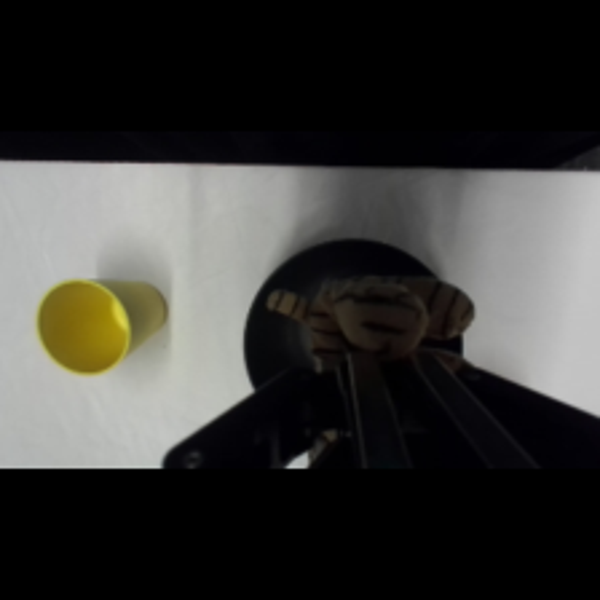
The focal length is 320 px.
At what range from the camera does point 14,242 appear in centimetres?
33.2

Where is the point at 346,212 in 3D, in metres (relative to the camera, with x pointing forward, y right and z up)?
(0.303, 0.043, 0.086)

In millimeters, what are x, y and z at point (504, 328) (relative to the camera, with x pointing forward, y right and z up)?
(311, 196, -23)

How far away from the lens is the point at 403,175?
0.29m

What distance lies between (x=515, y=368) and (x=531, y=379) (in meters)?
0.02

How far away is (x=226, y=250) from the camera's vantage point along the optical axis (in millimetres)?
317

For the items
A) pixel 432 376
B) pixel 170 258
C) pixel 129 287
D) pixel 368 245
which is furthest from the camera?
pixel 170 258

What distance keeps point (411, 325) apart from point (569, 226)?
10.92 inches

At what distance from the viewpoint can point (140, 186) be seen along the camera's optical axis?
31.3 centimetres

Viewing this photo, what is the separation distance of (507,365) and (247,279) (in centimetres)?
26.8

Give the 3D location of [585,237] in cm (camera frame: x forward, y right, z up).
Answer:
(29.2, 25.6, 6.1)

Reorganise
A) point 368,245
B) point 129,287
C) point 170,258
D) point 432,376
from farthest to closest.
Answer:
1. point 170,258
2. point 129,287
3. point 368,245
4. point 432,376

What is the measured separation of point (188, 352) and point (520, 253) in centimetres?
33.7

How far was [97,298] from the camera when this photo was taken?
309mm

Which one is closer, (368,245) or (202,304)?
(368,245)

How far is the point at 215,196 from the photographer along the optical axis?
309mm

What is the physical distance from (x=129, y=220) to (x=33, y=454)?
29.5cm

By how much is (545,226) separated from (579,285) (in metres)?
0.07

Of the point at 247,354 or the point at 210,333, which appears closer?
the point at 247,354

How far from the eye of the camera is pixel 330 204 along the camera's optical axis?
303 millimetres

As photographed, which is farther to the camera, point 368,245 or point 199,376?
point 199,376

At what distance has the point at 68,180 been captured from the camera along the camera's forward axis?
317mm

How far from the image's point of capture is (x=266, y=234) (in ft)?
1.02
